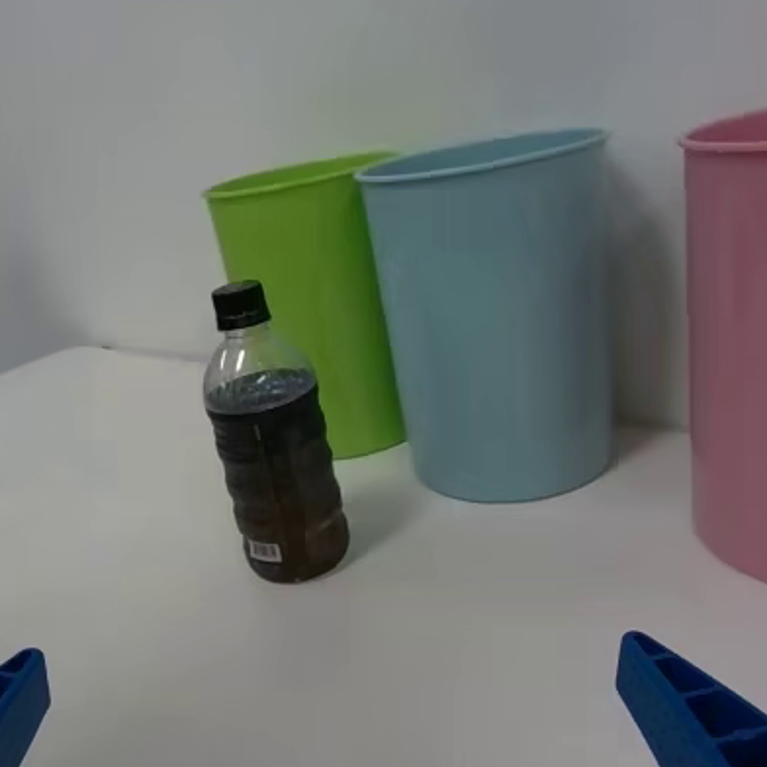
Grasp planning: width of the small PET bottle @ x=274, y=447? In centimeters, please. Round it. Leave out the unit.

6

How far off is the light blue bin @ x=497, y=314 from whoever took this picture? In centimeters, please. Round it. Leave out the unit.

46

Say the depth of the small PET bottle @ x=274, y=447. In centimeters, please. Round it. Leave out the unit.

44

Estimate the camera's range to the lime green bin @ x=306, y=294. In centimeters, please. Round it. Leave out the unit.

57

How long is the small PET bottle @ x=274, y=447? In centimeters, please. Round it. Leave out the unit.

18

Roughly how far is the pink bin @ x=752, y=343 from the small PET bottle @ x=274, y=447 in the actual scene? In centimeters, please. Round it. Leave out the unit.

25

